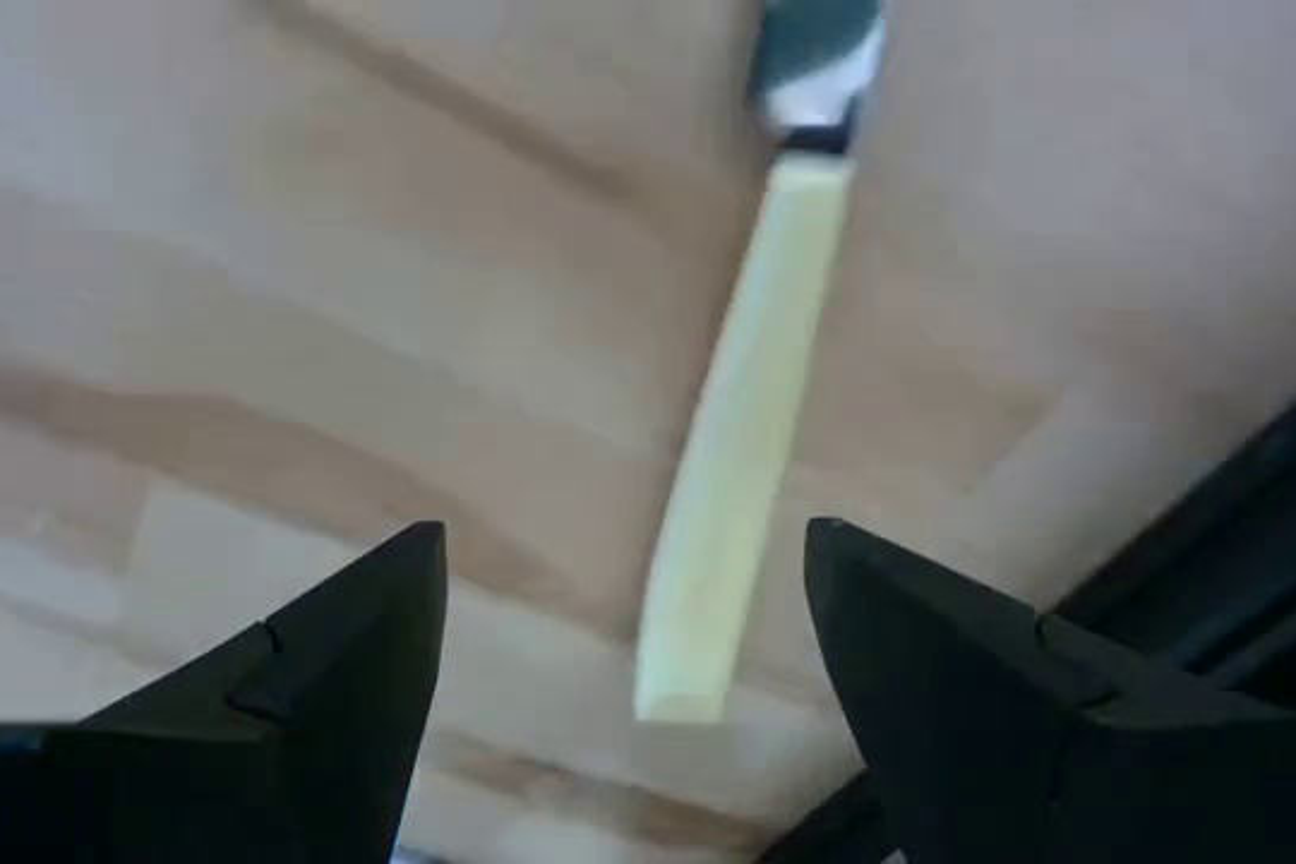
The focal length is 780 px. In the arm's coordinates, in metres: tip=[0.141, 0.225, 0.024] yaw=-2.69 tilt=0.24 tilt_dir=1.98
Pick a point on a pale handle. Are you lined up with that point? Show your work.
Pale handle: at (709, 550)
Going straight down, the gripper lands at: (632, 431)
Error right in the picture ~ 0.015 m
Error up in the picture ~ -0.023 m
Picture right, in the arm's axes = (cos(yaw), sin(yaw)) = (cos(-2.69), sin(-2.69)) = (-0.900, -0.436)
Picture up, in the arm's axes = (-sin(yaw), cos(yaw)) = (0.436, -0.900)
Move = error right * picture right + error up * picture up = 0.015 * (-0.900, -0.436) + (-0.023) * (0.436, -0.900) = (-0.024, 0.014) m
New position = tip + move = (0.141, 0.225) + (-0.024, 0.014) = (0.117, 0.239) m
Length of the move = sqrt((-0.024)**2 + 0.014**2) = 0.028 m
Lined up (within 0.02 m)? 0.028 >= 0.02, so no
